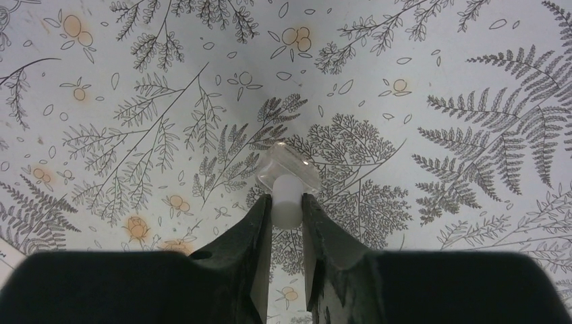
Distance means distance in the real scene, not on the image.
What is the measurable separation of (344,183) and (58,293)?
18.1 centimetres

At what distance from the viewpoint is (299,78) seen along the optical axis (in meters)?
0.179

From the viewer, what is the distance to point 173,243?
23.3 cm

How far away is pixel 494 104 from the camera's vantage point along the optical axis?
0.570 ft

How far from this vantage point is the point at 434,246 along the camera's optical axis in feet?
0.695

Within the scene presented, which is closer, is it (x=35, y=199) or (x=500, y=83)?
(x=500, y=83)

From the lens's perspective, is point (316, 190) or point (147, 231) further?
point (147, 231)

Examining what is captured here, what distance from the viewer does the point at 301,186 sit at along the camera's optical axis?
0.151 m

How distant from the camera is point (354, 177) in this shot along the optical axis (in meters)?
0.199

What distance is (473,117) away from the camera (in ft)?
0.582

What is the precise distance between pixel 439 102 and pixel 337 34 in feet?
0.243

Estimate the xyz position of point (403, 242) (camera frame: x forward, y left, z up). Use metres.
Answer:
(0.213, -0.084, -0.057)

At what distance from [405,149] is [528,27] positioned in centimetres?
9.1

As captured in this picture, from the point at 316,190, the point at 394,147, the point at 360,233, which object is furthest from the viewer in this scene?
the point at 360,233

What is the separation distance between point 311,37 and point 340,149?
0.234 feet

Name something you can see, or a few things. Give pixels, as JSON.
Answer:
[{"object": "small clear bottle", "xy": [289, 167]}]

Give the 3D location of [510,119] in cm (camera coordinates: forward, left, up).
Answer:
(17.6, -13.5, 2.8)

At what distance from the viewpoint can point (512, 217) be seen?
19.8cm
